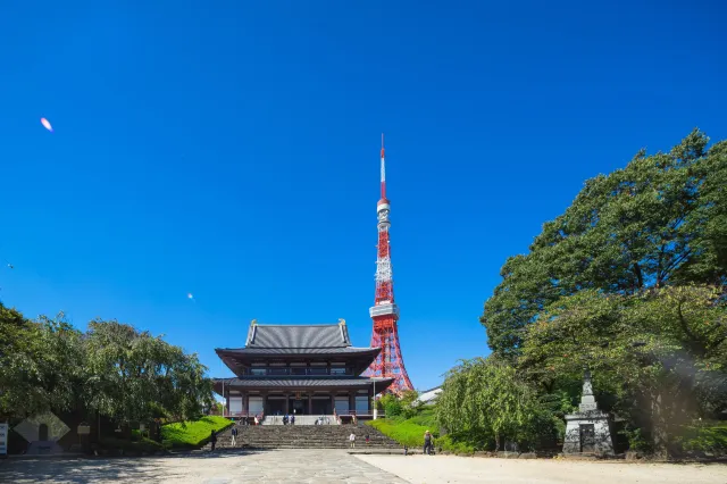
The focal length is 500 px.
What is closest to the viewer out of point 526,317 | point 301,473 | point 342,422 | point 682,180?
point 301,473

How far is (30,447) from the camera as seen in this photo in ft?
67.0

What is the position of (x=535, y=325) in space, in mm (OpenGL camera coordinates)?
(7026, -3409, -20438)

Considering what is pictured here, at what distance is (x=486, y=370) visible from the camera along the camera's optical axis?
832 inches

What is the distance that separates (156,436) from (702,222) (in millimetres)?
26425

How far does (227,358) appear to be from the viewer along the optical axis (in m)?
45.1

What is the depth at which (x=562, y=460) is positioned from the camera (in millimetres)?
17672

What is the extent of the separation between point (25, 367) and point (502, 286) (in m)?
23.1

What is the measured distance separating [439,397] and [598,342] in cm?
800

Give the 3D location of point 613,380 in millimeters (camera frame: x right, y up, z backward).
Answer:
(8905, -4907, -17797)

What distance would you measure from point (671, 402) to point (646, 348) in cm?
392

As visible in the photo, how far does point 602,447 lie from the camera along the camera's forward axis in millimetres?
17500

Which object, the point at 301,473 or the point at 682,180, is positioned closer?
the point at 301,473

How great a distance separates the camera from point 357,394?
4181 centimetres

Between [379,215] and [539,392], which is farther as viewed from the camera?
[379,215]

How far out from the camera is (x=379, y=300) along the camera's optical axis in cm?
6362

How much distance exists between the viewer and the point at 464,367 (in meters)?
22.2

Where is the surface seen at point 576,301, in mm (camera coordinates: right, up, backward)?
(8516, -2385, -20016)

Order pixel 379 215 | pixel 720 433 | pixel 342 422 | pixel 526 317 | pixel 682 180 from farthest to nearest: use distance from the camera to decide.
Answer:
pixel 379 215 → pixel 342 422 → pixel 526 317 → pixel 682 180 → pixel 720 433

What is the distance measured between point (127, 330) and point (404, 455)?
19595mm

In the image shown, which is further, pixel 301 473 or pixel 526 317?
pixel 526 317

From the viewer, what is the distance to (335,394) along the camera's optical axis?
41.8 metres

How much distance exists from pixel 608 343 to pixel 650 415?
127 inches
